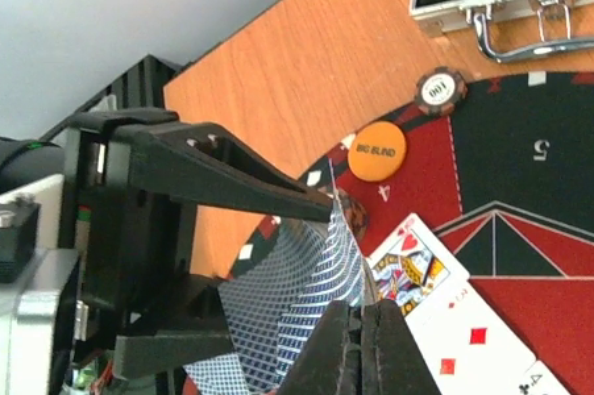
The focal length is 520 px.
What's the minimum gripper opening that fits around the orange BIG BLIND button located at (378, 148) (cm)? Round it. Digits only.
5

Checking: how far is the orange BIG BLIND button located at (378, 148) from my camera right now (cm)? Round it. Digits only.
40

